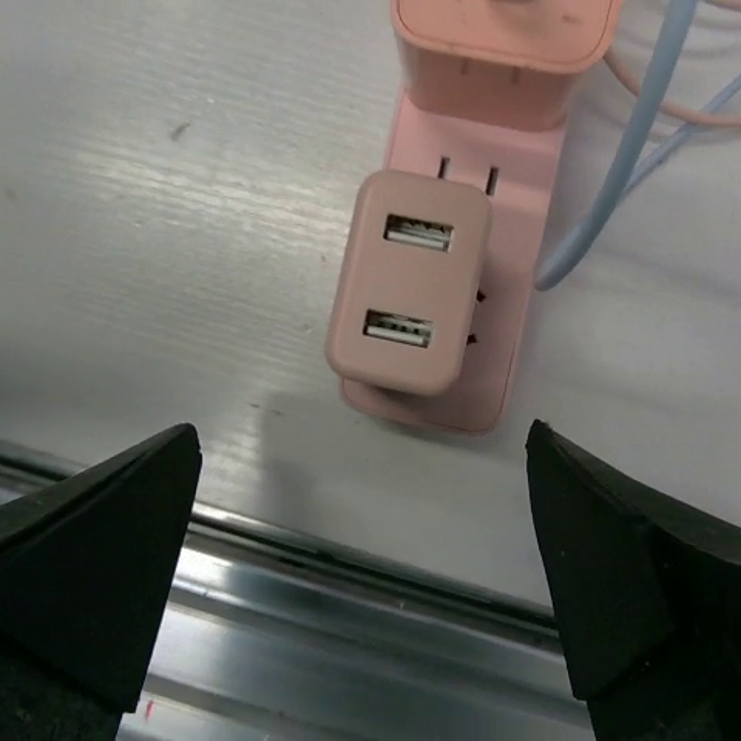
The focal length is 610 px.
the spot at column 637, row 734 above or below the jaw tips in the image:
below
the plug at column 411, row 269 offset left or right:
11 mm to the right
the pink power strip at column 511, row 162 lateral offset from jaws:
37 mm to the right
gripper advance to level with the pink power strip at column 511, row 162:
54 mm
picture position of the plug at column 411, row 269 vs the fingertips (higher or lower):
higher
